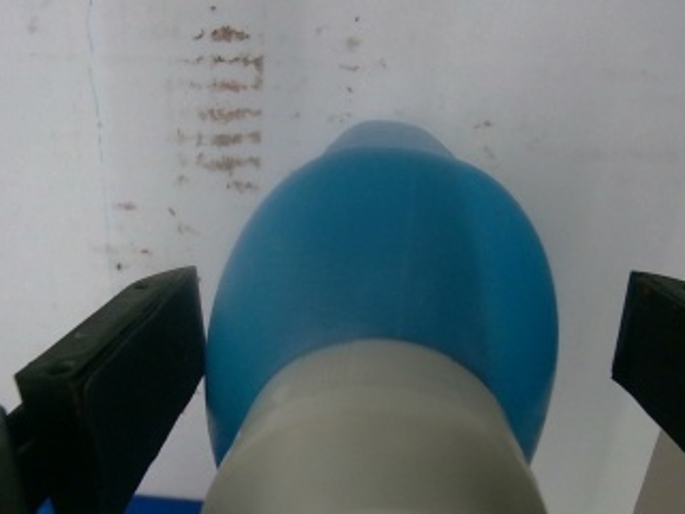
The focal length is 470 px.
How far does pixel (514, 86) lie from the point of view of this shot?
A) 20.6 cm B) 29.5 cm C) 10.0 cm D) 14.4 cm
A)
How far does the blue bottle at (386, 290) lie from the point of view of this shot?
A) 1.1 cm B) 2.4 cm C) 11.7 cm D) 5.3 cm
D)
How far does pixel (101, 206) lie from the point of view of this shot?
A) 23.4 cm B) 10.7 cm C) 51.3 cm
A)
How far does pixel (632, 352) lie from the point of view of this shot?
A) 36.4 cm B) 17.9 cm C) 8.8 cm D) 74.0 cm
C)
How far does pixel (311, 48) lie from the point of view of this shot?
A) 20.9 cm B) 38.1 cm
A)
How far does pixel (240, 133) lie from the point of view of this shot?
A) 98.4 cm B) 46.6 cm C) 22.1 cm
C)
